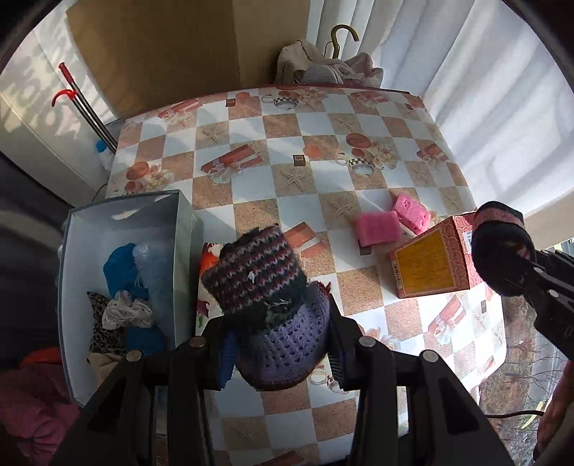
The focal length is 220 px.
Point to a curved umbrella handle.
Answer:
(335, 46)

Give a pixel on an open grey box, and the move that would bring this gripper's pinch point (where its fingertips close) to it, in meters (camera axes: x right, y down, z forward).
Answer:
(186, 233), offset (-0.109, -0.048, 0.105)

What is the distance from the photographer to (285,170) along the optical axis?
13.61 inches

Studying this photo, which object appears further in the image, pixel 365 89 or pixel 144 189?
pixel 365 89

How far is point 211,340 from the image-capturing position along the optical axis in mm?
81

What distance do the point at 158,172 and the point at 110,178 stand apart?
0.122 m

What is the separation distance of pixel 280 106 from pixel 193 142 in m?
0.187

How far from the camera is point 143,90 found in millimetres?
515

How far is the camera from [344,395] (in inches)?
10.02

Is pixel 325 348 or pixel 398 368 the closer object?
pixel 398 368

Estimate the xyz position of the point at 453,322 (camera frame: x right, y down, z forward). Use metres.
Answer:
(0.307, 0.139, 0.287)

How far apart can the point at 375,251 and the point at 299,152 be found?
0.685ft

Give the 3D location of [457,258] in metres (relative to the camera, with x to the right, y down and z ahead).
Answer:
(0.178, 0.014, 0.172)

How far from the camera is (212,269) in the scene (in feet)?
0.263

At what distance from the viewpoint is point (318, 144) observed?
0.366 meters

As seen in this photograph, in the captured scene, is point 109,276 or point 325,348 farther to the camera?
point 109,276

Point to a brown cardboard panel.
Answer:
(179, 50)

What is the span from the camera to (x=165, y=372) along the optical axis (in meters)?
0.064

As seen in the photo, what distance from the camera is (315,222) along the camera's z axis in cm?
32.5

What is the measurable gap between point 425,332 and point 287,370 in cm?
32.0
